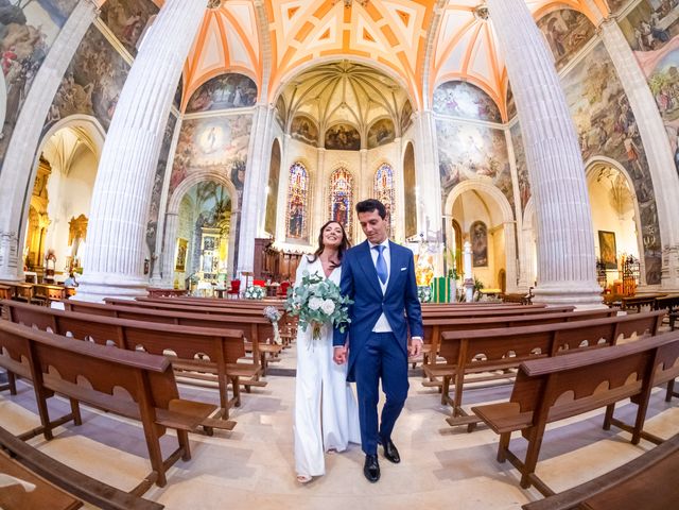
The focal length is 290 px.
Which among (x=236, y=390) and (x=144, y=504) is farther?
(x=236, y=390)

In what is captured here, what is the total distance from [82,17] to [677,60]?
1891cm

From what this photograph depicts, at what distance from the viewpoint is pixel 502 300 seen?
14.2m

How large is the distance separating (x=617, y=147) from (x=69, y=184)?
2624 centimetres

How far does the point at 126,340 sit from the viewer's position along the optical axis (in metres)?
2.43

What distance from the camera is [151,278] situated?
13.7 m

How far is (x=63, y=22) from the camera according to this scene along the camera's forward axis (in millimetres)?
8938

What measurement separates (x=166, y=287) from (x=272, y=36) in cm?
1410

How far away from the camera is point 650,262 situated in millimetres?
9680

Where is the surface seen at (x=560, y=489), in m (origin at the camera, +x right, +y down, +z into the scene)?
(1.22, 1.29, 1.58)

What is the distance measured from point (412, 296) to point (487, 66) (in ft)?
66.6

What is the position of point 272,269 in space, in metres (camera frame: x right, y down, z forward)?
(-3.86, 0.82, 16.36)

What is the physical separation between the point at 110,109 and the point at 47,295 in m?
8.00

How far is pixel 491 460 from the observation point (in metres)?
1.84

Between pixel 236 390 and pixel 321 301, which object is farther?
pixel 236 390

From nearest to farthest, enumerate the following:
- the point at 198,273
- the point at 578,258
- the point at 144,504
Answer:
1. the point at 144,504
2. the point at 578,258
3. the point at 198,273

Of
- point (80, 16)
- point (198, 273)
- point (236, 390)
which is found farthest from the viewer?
point (198, 273)

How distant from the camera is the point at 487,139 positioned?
54.5 feet

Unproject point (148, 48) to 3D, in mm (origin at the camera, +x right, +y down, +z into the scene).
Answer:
(-3888, -4189, 5797)

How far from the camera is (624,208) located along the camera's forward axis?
1634cm

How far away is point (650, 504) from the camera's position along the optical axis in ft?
2.61

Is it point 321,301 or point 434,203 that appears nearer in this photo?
point 321,301

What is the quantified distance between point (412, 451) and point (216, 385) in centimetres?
220
